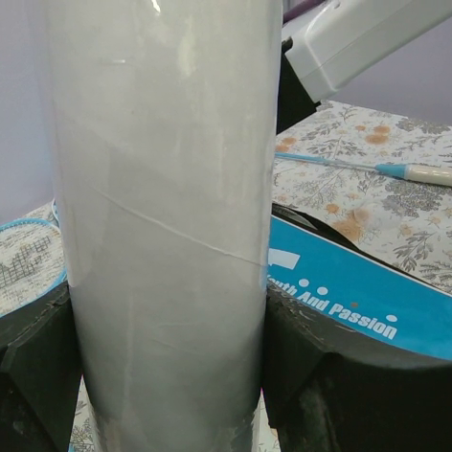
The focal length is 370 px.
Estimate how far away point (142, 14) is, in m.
0.067
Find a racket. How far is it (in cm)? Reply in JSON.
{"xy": [13, 263], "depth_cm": 61.5}
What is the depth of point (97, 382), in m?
0.106
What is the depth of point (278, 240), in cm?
52.2
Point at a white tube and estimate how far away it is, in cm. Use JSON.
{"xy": [162, 86], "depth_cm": 7.1}
